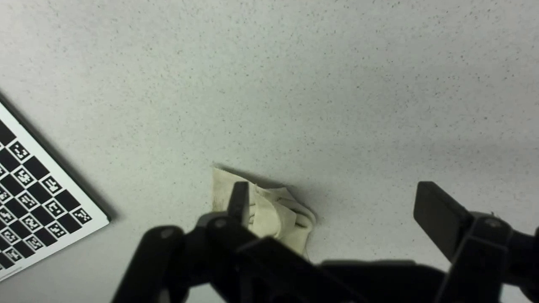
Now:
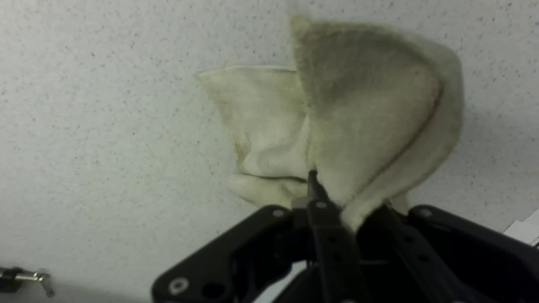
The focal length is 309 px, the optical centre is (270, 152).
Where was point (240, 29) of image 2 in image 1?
[389, 176]
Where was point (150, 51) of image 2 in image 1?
[337, 194]
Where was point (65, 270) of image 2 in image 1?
out of view
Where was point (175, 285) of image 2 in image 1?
on the gripper
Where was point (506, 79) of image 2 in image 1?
out of view
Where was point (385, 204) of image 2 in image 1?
on the gripper
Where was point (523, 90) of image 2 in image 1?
out of view
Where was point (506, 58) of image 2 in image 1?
out of view
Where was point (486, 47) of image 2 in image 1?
out of view
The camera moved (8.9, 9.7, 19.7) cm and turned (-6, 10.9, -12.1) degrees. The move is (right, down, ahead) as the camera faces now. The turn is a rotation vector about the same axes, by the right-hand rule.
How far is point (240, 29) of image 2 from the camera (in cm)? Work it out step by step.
In image 1: (389, 176)
Lens distortion: small
With the camera's turn undone = (389, 176) rotated by (6, -10.9, 12.1) degrees = (321, 160)
Disparity in y = 160 − 29 = 131 px
Pixels from centre = 160 − 152 = 8 px
Depth = (focal length × move down − pixels from centre × move ahead) / disparity = (309 × 9.7 − 8 × 19.7) / 131 = (2997.3 − 157.6) / 131 = 2839.7 / 131 = 21.7 cm
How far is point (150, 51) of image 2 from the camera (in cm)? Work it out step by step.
In image 1: (337, 194)
Lens distortion: small
With the camera's turn undone = (337, 194) rotated by (6, -10.9, 12.1) degrees = (271, 168)
Disparity in x = 271 − 150 = 121 px
Pixels from centre = 271 − 270 = 1 px
Depth = (focal length × move right − pixels from centre × move ahead) / disparity = (309 × 8.9 − 1 × 19.7) / 121 = (2750.1 − 19.7) / 121 = 2730.4 / 121 = 22.6 cm
